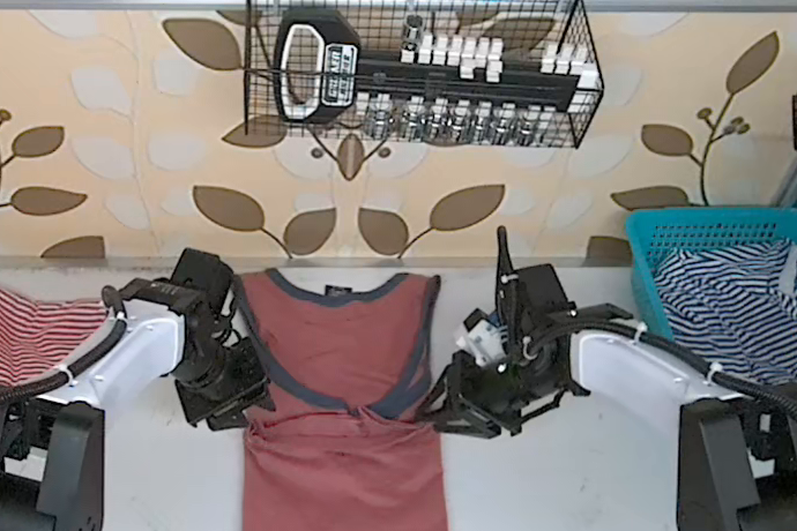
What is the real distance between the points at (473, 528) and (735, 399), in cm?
41.2
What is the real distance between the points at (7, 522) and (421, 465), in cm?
54.5
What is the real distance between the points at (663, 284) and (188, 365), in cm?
68.5
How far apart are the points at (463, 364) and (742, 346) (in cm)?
42.8
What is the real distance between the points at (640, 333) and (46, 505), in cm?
49.0
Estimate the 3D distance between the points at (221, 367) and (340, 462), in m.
0.207
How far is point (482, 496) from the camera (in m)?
0.988
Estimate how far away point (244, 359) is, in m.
0.917
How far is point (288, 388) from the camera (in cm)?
108.0
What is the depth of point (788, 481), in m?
0.597
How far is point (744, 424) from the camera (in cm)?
62.1
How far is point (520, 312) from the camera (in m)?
0.879
